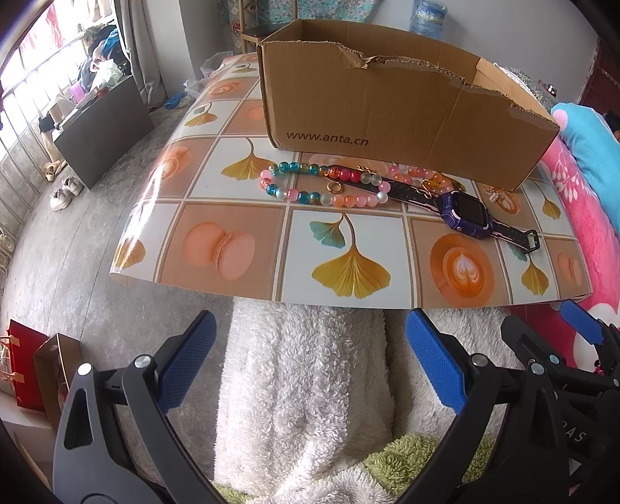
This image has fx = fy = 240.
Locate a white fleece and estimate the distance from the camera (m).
(310, 388), 0.145 meters

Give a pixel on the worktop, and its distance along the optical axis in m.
(233, 287), 0.158 meters

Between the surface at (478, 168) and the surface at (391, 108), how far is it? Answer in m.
0.122 meters.

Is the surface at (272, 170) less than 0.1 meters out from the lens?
No.

